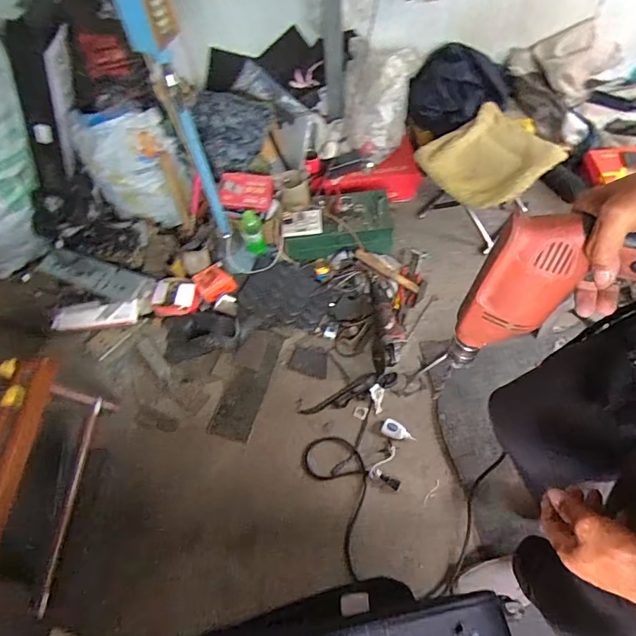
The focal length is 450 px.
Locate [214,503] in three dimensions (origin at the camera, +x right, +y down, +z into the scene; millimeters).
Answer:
(-242, 432, 1041)

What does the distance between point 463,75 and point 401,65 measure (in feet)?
0.757

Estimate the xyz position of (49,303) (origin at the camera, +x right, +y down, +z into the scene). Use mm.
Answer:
(-729, -39, 1214)

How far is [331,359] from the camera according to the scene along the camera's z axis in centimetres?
124.8

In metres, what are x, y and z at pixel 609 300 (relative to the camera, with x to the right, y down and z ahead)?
(0.262, -0.015, 0.401)

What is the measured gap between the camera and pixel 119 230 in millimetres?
1251

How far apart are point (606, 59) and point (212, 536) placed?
1.739 m

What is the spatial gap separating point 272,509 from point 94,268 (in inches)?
30.21

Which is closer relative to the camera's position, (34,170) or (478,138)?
(34,170)

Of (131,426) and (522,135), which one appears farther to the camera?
(522,135)

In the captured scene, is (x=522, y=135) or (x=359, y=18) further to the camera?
(x=522, y=135)

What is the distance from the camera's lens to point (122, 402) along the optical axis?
112.9 centimetres

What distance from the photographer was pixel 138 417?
111.5cm

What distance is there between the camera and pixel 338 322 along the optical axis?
51.03 inches

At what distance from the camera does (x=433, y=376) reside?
1.234 metres

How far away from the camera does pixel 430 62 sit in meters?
1.307

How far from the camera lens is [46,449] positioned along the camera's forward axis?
104.8 centimetres

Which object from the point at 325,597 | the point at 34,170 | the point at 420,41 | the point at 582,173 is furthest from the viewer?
the point at 582,173

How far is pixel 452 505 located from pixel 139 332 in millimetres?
917

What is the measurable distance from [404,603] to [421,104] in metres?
1.310

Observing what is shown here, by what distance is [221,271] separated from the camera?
4.152 ft

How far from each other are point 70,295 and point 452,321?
1084 mm

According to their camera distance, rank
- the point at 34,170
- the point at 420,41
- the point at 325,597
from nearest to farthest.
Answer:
the point at 325,597 → the point at 34,170 → the point at 420,41
